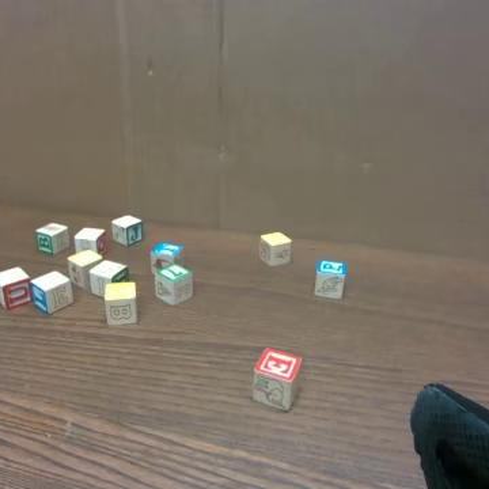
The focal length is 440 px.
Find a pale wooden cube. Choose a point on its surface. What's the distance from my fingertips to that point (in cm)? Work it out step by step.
Where the fingertips would meet: at (201, 404), depth ≈ 9.5 cm
Pale wooden cube: at (277, 367), depth ≈ 33.3 cm
Forward = object depth − fingertip depth = 33.3 − 9.5 = 23.8 cm
Right of the fingertips ≈ 5.7 cm
Down from the fingertips ≈ 6.0 cm
Straight-line distance = √(forward² + right² + down²) = √(23.8² + 5.7² + 6.0²) = 25.2 cm
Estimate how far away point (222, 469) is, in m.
0.289
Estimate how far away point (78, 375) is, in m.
0.371
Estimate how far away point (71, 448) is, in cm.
30.4
